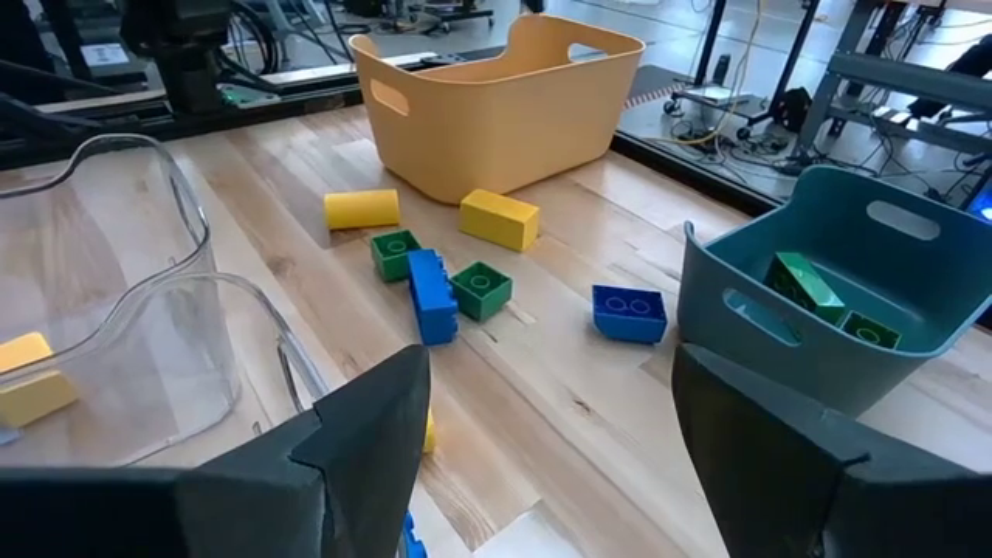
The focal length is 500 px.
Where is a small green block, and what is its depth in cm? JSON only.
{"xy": [484, 287], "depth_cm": 34.2}
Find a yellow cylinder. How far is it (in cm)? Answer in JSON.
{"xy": [352, 208], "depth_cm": 41.1}
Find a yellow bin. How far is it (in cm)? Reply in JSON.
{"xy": [487, 124], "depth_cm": 41.1}
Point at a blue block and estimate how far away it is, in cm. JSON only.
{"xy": [628, 309], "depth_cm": 33.4}
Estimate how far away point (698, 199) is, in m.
0.50
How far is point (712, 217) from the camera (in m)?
0.47
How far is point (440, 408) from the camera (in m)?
0.28
